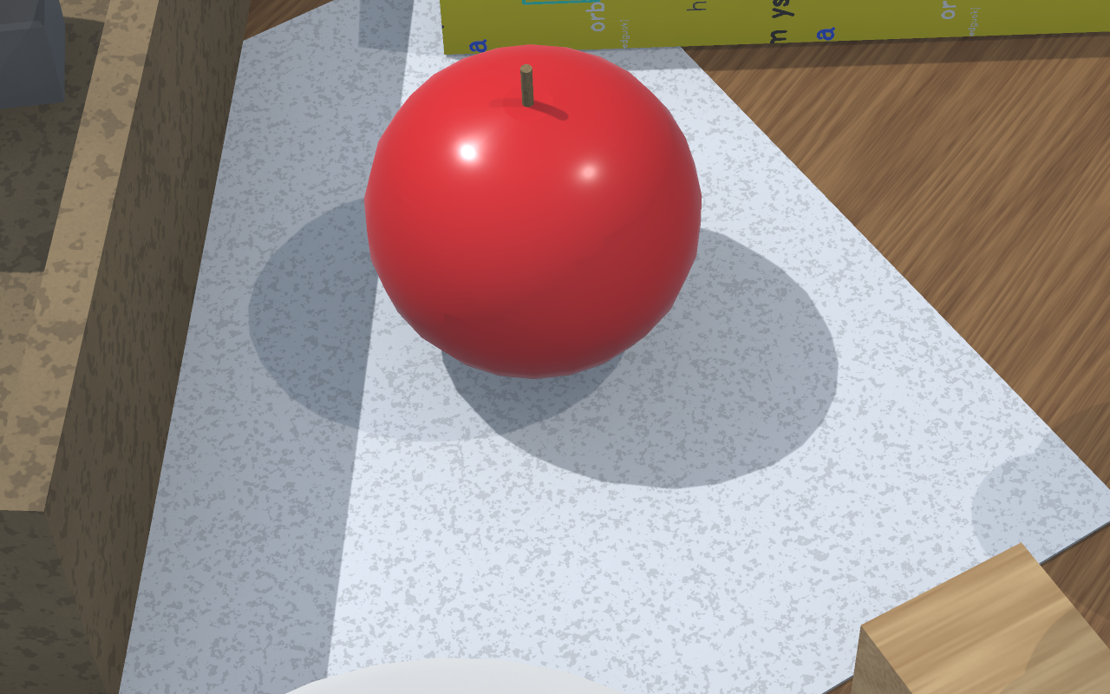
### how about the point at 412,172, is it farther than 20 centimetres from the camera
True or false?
True

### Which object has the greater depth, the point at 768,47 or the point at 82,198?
The point at 768,47

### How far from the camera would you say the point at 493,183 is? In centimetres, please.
49.1 centimetres

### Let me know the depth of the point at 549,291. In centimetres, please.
49.3 centimetres

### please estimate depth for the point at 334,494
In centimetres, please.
52.1 centimetres

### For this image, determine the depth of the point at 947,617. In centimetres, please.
45.5 centimetres

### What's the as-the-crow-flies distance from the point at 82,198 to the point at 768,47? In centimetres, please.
20.3 centimetres

